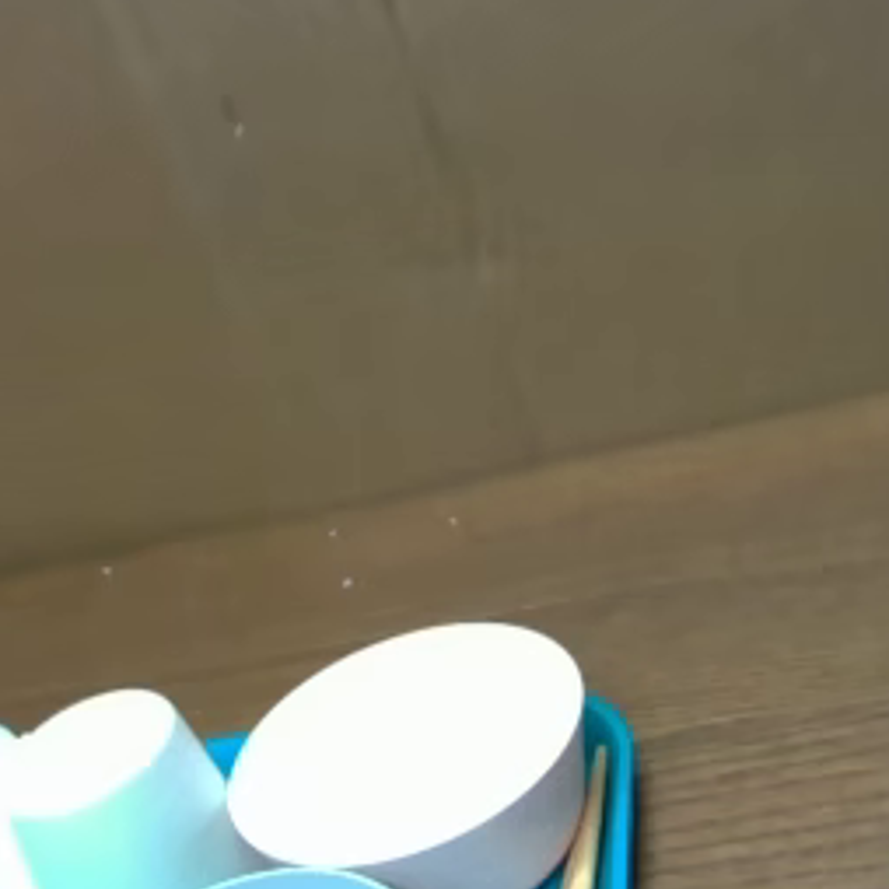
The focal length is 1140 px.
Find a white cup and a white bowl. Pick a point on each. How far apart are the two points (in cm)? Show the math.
White cup: at (124, 831), depth ≈ 32.9 cm
White bowl: at (404, 778), depth ≈ 35.2 cm
Offset in the image plane ≈ 8.1 cm
Depth offset = 35.2 − 32.9 = 2.3 cm
Total distance = √(offset in the image plane² + depth offset²) = √(8.1² + 2.3²) = 8.4 cm
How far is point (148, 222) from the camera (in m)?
0.63
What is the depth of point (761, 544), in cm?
50.1
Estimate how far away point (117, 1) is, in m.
0.57
